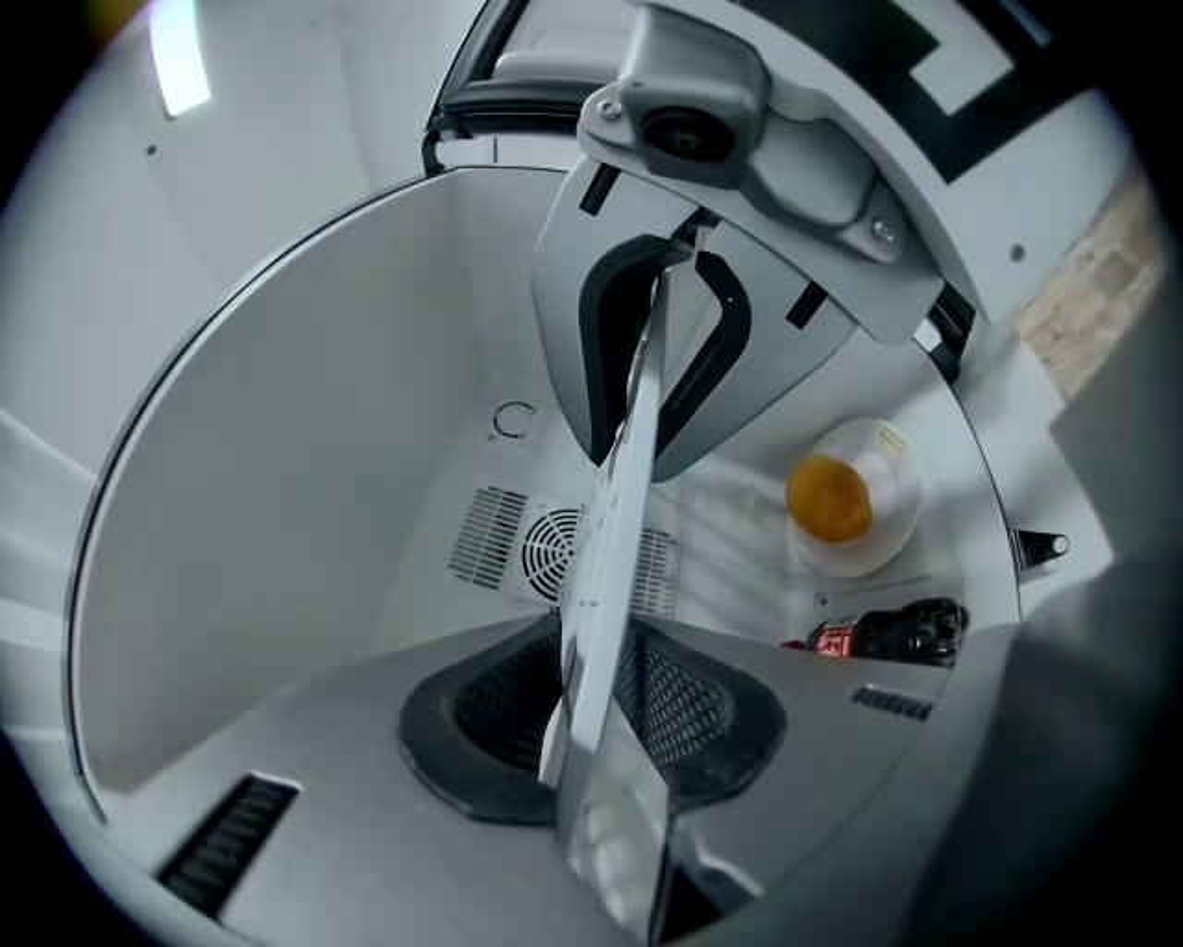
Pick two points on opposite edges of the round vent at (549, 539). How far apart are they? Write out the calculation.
Real size ≈ 7.0 cm
Edges: (536, 590), (557, 510)
Size in pixels = √((557 - 536)² + (590 - 510)²) = 83 px
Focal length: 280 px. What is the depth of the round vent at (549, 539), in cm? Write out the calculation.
Depth = focal length × real size / size in pixels = 280 × 7.0 / 83 = 23.6 cm
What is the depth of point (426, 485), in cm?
22.6
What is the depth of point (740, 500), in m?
0.27
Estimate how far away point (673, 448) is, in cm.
10.1
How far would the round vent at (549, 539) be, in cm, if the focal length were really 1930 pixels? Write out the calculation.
Depth = focal length × real size / size in pixels = 1930 × 7.0 / 83 = 162.8 cm
